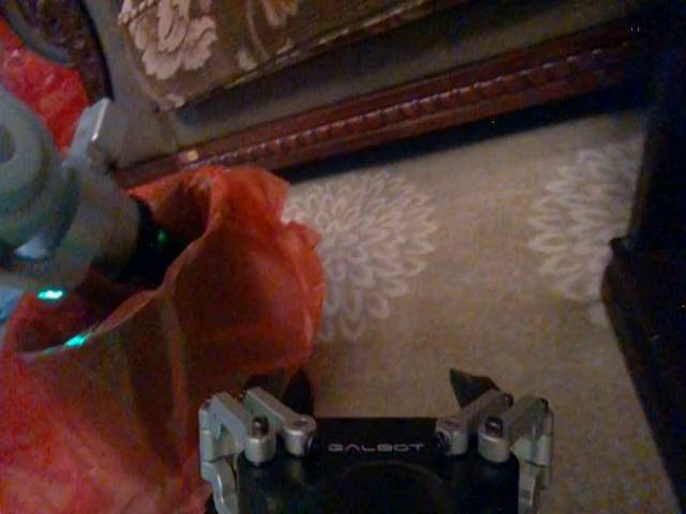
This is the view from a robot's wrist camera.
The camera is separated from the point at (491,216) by 0.645 meters.
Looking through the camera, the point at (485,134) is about 0.834 meters away.
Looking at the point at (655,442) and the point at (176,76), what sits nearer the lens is the point at (655,442).
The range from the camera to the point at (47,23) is 0.785 meters.
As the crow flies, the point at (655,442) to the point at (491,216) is 0.358 meters.
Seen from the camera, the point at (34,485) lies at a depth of 0.340 meters.
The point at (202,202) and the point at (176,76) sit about 0.409 meters from each other.
